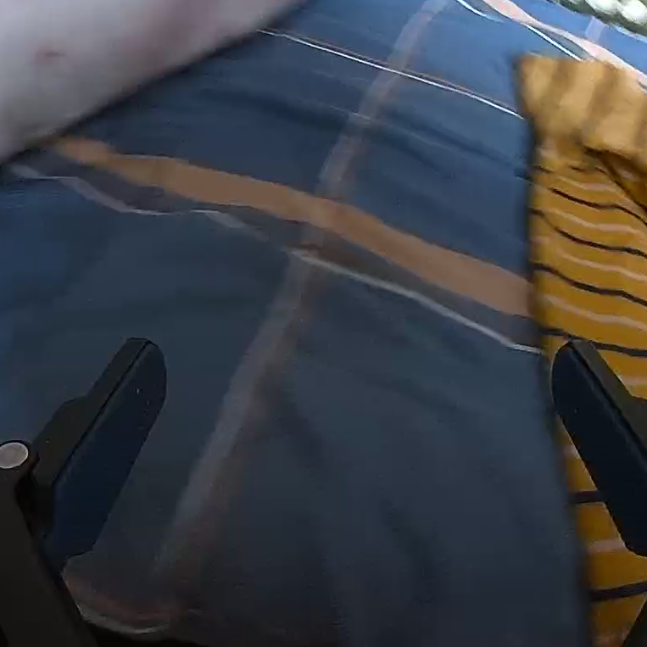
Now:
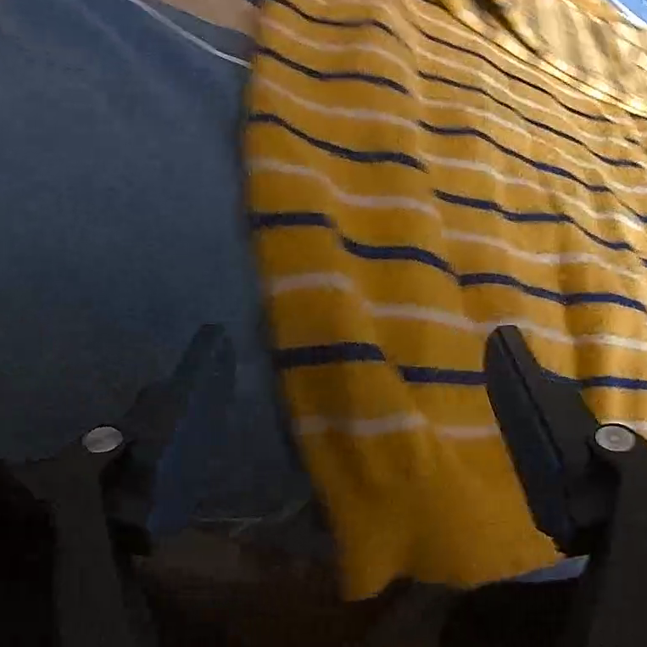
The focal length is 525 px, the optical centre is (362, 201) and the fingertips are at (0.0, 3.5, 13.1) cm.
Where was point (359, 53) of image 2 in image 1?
[624, 325]
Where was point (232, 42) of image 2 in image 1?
[523, 330]
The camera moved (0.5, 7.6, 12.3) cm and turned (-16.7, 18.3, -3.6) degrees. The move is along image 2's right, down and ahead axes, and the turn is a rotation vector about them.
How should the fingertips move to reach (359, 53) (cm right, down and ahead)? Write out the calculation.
Match in image 1: (624, 325)
Lens distortion: too large to triangulate
Depth ≈ 25.7 cm
Right of the camera ≈ -0.1 cm
Down from the camera ≈ -7.4 cm
From the fingertips = (right, down, depth) − fingertips = (-0.1, -7.4, 25.7) − (0.0, 3.5, 13.1) = (-0.1, -10.9, 12.6) cm
Between the fingers? no
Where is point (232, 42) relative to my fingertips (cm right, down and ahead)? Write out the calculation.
Match in image 1: (523, 330)
Lens distortion: too large to triangulate
Depth ≈ 25.1 cm
Right of the camera ≈ -6.5 cm
Down from the camera ≈ -8.0 cm
From the fingertips = (right, down, depth) − fingertips = (-6.5, -8.0, 25.1) − (0.0, 3.5, 13.1) = (-6.5, -11.5, 12.0) cm
Between the fingers? no
